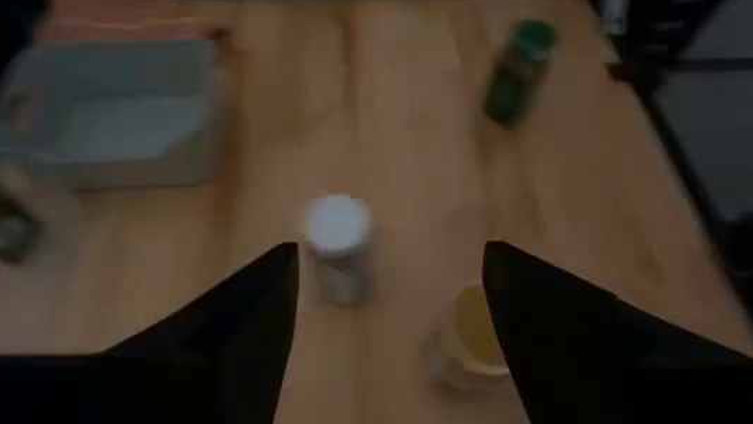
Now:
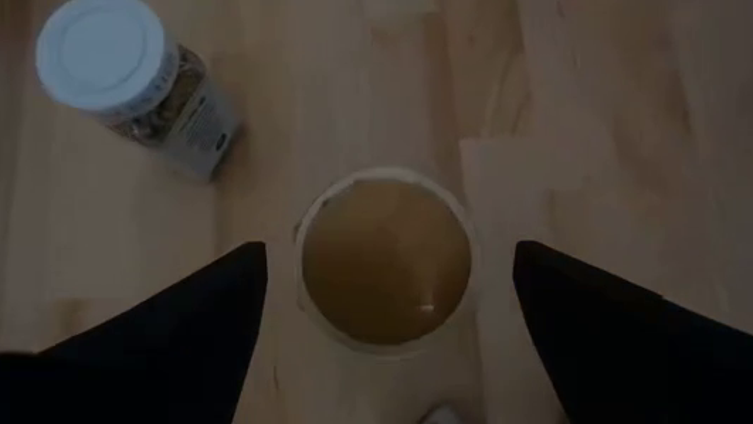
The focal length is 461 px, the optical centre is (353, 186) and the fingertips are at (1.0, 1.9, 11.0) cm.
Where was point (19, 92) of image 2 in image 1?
[230, 248]
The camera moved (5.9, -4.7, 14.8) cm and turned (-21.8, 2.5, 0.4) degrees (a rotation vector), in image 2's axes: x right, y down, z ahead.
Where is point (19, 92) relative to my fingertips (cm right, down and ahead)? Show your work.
In image 1: (230, 248)
Lens distortion: small
Corrected for the turn = (230, 248) rotated by (21.8, -2.5, -0.4) degrees = (205, 70)
Disparity in x = 205 - 19 = 186 px
Pixels from centre = 205 - 353 = -148 px
Depth = (focal length × move right - pixels from centre × move ahead) / disparity = (461 × 5.9 - (-148) × 14.8) / 186 = (2719.9 - (-2190.4)) / 186 = 4910.3 / 186 = 26.4 cm
Right of the camera ≈ -19.4 cm
Down from the camera ≈ -5.4 cm
From the fingertips = (right, down, depth) - fingertips = (-19.4, -5.4, 26.4) - (1.0, 1.9, 11.0) = (-20.4, -7.3, 15.4) cm
Between the fingers? no
